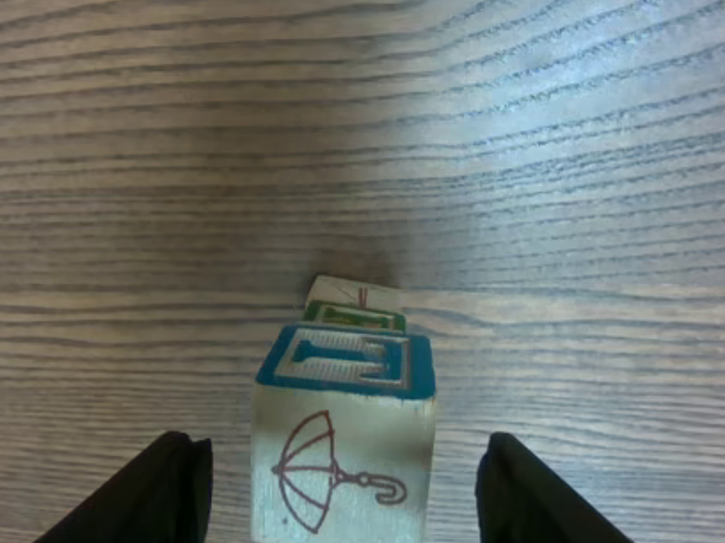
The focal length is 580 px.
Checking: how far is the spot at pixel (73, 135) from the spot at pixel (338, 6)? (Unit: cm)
Somewhere around 10.6 cm.
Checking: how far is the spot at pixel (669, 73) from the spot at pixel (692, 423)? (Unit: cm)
Somewhere around 12.4 cm.
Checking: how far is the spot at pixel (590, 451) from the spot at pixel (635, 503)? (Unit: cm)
Somewhere around 2.8 cm.
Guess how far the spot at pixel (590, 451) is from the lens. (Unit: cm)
The spot at pixel (590, 451) sits about 22.3 cm away.
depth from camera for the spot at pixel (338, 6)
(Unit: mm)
The depth is 188 mm.
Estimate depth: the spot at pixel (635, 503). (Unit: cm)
The spot at pixel (635, 503) sits about 22.7 cm away.
